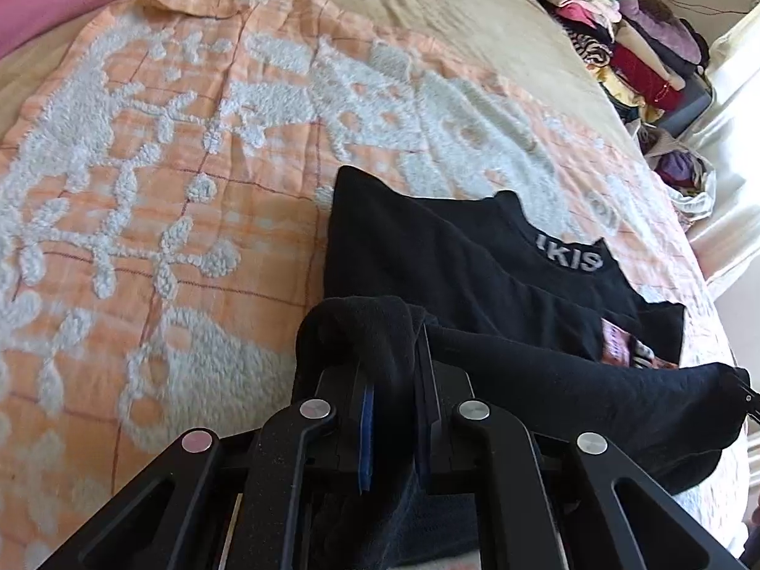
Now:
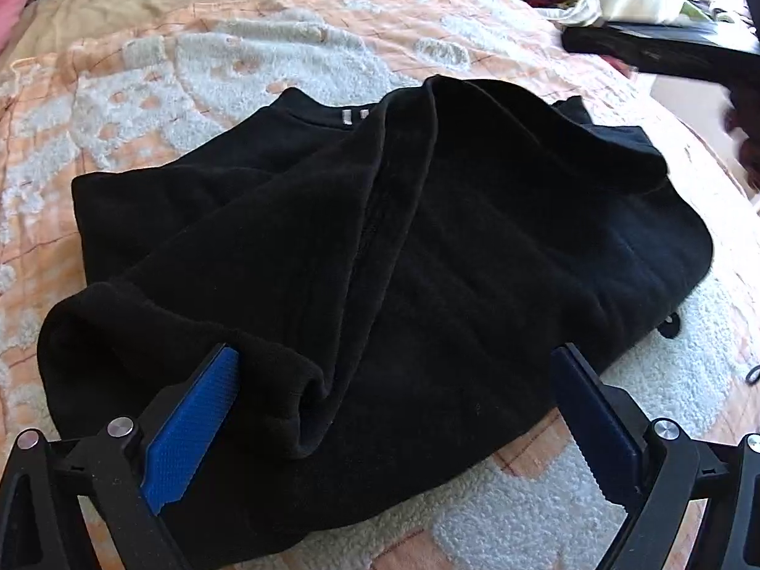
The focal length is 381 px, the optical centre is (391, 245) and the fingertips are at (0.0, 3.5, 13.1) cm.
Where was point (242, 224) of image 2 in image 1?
[498, 310]
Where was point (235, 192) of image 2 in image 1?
[481, 272]
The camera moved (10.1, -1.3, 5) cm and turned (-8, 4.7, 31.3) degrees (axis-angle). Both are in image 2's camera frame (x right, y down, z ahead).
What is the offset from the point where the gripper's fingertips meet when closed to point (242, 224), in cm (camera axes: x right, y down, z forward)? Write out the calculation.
In image 1: (498, 310)
Lens distortion: small
With the camera's turn undone = (498, 310) rotated by (8, -4.7, -31.3) degrees = (470, 203)
Shift in x = 470 − 242 = 228 px
Pixels from centre = 470 − 391 = 79 px
Depth = (focal length × move right − pixels from centre × move ahead) / shift = (381 × 10.1 − 79 × 5) / 228 = (3848.1 − 395) / 228 = 3453.1 / 228 = 15.1 cm
Right of the camera ≈ -6.3 cm
Down from the camera ≈ -0.9 cm
Offset = (right, down, depth) − fingertips = (-6.3, -0.9, 15.1) − (0.0, 3.5, 13.1) = (-6.3, -4.4, 2.0) cm
Between the fingers? no
